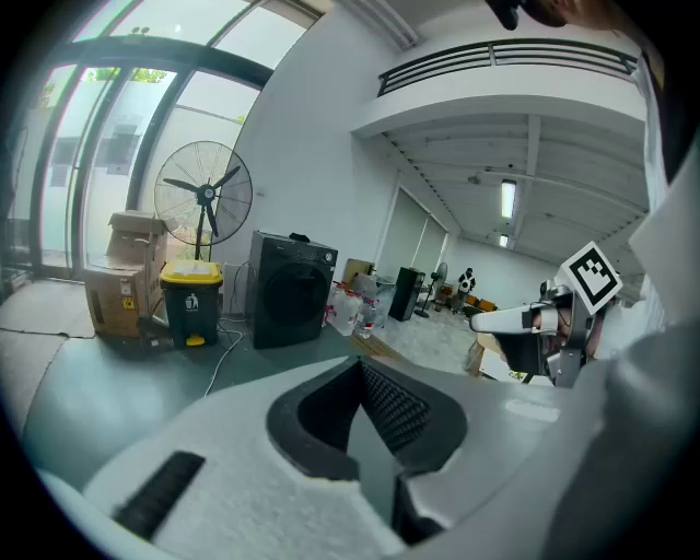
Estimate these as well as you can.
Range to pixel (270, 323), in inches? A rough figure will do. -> About 44 inches from the camera.
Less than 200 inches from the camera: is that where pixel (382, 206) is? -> yep
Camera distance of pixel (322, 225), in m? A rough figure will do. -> It's about 2.00 meters away.
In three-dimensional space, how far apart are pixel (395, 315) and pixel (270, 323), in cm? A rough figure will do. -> My estimate is 259 centimeters.
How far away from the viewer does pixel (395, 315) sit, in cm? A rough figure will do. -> Looks like 322 centimeters.
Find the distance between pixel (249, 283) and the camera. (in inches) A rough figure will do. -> Pixel (249, 283) sits about 48 inches away.
